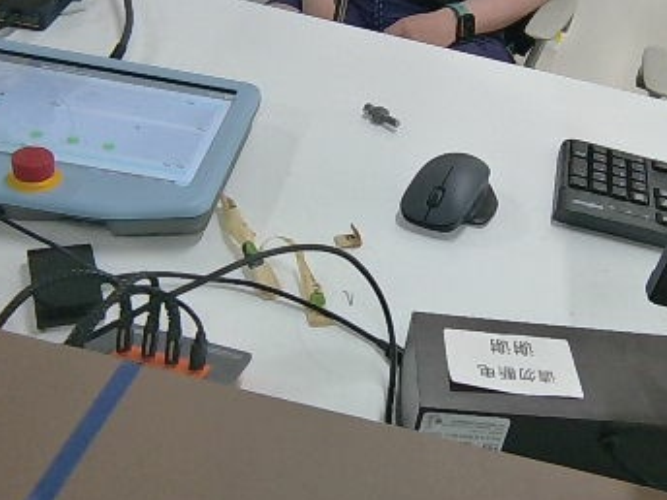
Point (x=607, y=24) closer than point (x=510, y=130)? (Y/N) N
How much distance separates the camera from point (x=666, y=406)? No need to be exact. Estimated at 512 millimetres.
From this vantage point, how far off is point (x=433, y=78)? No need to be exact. The depth is 970 millimetres.
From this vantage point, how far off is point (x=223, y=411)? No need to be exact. 429 millimetres or so.
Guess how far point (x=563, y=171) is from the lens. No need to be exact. Roughly 817 millimetres from the viewpoint.
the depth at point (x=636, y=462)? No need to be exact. 518 millimetres, roughly.
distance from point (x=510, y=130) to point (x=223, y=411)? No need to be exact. It's about 557 millimetres.
